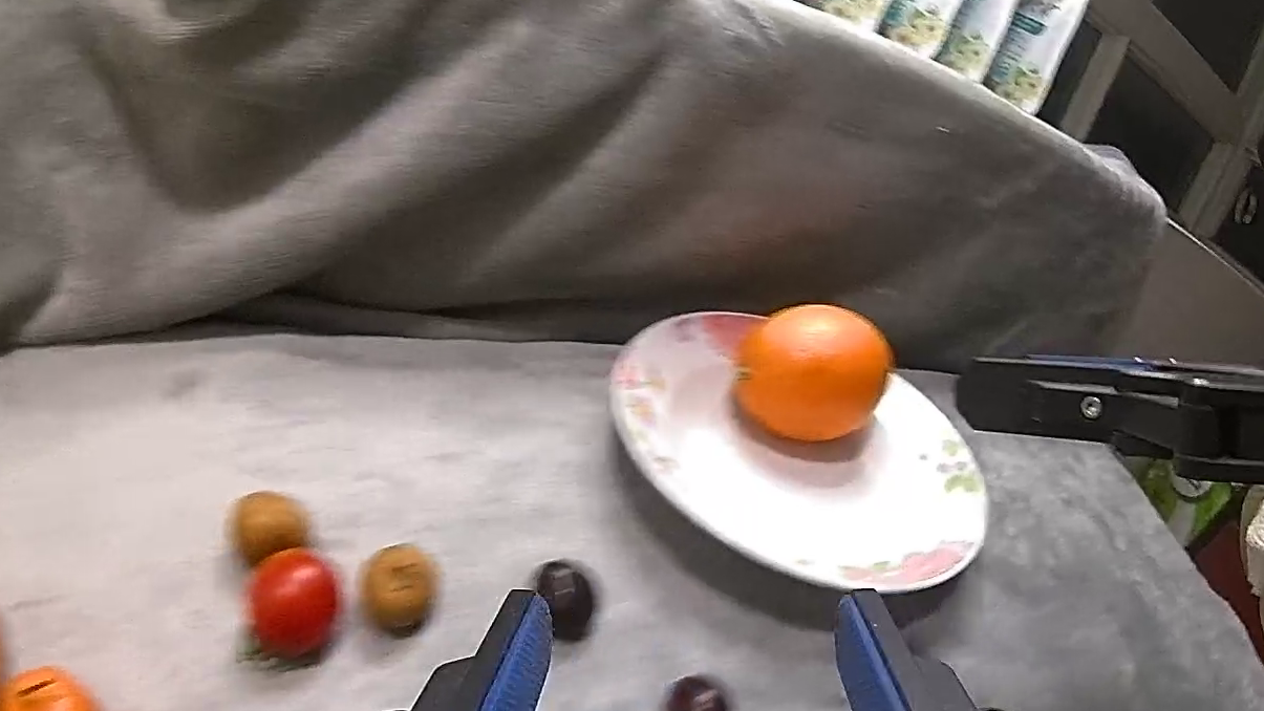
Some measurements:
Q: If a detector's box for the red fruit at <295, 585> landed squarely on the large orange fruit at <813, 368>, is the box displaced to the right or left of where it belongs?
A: right
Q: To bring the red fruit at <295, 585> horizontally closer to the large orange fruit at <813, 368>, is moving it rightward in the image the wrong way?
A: no
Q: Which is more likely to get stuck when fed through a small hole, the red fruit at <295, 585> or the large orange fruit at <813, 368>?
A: the large orange fruit
